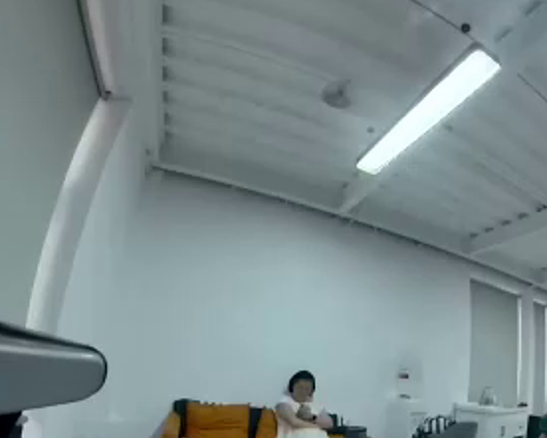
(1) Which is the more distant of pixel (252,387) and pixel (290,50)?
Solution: Pixel (252,387).
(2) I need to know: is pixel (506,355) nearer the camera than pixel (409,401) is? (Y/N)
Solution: N.
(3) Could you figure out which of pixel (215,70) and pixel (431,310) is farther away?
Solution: Pixel (431,310).
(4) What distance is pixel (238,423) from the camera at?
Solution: 2.01 meters.
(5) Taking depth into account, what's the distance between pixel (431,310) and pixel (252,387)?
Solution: 2.30 meters.
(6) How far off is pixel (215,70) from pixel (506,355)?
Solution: 4.85 meters.
